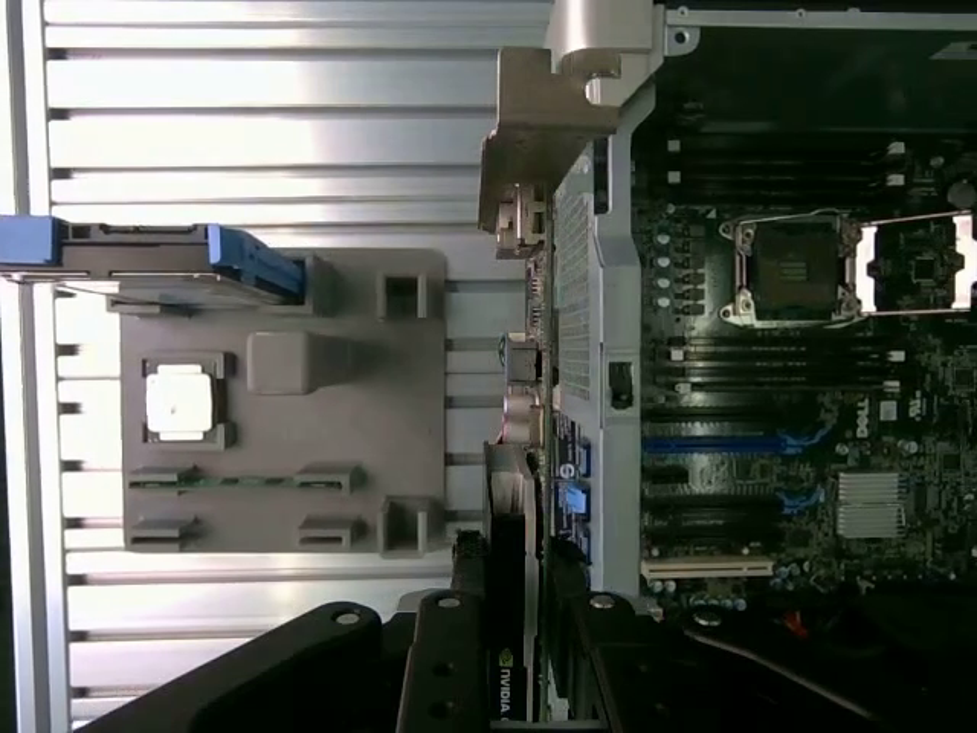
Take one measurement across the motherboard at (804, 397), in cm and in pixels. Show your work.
Real size ≈ 30.9 cm
Endpoints: (804, 136), (804, 593)
Size in the image = 593 - 136 = 457 px
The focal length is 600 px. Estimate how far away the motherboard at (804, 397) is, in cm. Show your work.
Depth = focal length · real size / size in the image = 600 · 30.9 / 457 = 40.6 cm
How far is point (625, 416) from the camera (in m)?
0.25
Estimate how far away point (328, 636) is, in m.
0.09
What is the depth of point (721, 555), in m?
0.41
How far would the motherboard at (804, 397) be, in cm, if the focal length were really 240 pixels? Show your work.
Depth = focal length · real size / size in the image = 240 · 30.9 / 457 = 16.2 cm
